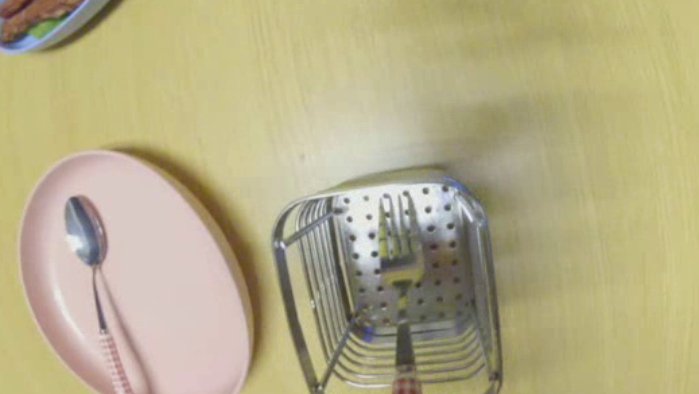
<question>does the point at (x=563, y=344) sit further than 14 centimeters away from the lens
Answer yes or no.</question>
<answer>yes</answer>
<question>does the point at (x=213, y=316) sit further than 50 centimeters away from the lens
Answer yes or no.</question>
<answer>no</answer>
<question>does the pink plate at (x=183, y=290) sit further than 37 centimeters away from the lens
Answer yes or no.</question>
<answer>no</answer>
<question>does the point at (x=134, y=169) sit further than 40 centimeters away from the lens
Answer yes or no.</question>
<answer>no</answer>
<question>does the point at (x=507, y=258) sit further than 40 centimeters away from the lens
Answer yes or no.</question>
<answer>no</answer>
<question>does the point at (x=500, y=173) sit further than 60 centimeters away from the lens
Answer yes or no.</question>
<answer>no</answer>
